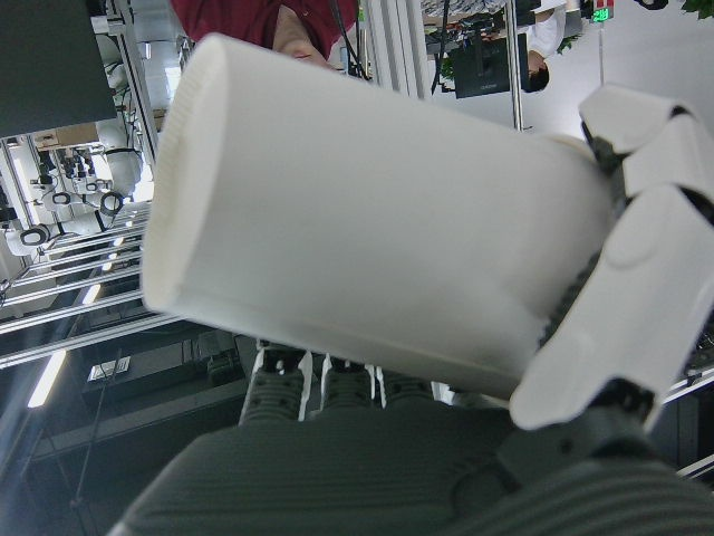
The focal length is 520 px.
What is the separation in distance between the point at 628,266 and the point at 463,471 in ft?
0.16

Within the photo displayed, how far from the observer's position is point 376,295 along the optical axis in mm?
118

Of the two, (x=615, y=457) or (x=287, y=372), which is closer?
(x=615, y=457)

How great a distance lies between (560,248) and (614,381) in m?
0.04

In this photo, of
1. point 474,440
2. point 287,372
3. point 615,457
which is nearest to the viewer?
point 615,457

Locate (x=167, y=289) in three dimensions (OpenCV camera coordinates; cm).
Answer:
(-4.6, 0.4, 12.4)

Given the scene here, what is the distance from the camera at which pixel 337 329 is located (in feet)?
0.41

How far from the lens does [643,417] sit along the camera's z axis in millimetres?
87

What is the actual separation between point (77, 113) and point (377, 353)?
2.094ft

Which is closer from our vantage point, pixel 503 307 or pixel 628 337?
pixel 628 337

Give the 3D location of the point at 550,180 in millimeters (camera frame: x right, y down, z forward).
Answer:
(45, -22, 123)

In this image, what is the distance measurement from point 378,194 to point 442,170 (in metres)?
0.02

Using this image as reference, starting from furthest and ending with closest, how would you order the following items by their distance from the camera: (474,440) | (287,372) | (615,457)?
(287,372) → (474,440) → (615,457)

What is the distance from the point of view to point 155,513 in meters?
0.09

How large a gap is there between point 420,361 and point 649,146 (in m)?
0.07

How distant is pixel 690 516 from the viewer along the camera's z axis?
76 millimetres

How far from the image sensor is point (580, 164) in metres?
0.13

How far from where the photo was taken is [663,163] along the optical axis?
9.9cm

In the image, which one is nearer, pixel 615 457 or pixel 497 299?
pixel 615 457

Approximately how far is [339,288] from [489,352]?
0.04 meters

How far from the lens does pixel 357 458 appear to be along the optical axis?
0.10 m

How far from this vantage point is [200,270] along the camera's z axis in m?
0.12

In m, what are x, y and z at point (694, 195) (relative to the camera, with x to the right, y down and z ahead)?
(0.062, -0.014, 0.095)
